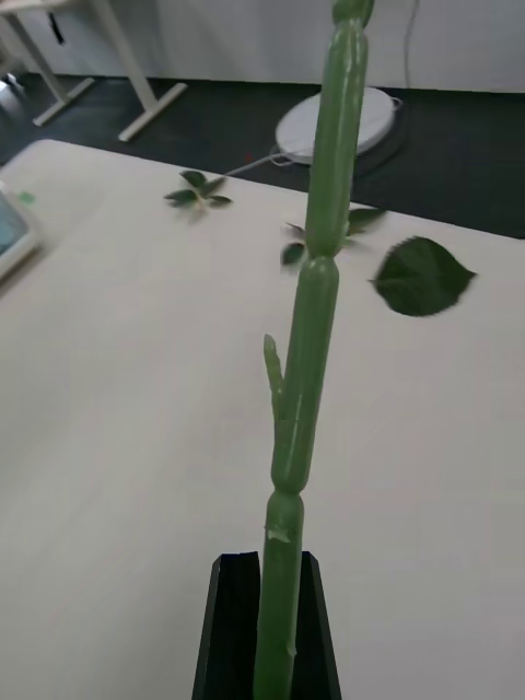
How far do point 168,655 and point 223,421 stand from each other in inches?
8.44

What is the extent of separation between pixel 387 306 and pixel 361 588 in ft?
0.944

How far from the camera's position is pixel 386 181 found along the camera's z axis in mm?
1713

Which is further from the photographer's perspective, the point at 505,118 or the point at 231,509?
the point at 505,118

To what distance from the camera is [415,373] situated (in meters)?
0.432

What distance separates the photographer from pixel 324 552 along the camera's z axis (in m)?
0.367

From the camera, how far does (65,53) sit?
10.628 feet

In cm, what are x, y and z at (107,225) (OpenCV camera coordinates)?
(-26.4, -22.3, 75.8)

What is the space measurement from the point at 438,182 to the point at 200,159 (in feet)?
3.950

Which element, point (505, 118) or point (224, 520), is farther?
point (505, 118)

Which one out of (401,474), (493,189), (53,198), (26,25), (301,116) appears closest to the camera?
(401,474)

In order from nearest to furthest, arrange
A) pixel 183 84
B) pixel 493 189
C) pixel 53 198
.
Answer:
pixel 53 198, pixel 493 189, pixel 183 84

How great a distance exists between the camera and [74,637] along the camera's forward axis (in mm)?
390

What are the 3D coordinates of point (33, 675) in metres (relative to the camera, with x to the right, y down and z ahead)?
(-0.201, 0.292, 0.383)

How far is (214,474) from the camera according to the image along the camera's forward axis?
0.437 m

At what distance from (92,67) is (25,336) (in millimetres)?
3428

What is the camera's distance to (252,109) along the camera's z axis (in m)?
2.328

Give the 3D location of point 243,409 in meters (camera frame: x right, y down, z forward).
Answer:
(-0.015, 0.063, 0.468)

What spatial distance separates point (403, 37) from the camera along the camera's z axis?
179.4 centimetres

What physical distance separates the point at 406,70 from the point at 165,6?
142.2 cm

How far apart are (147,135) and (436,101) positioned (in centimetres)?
160.7

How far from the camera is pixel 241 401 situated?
0.475 m
